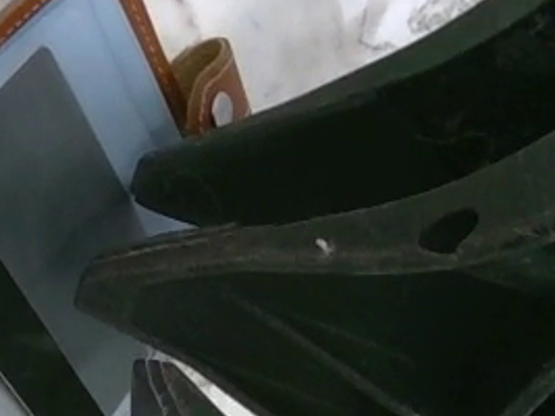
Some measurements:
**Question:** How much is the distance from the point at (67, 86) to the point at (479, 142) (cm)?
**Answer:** 8.7

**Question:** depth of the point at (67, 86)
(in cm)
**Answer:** 19.9

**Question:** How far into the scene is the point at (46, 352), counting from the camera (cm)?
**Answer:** 19.9

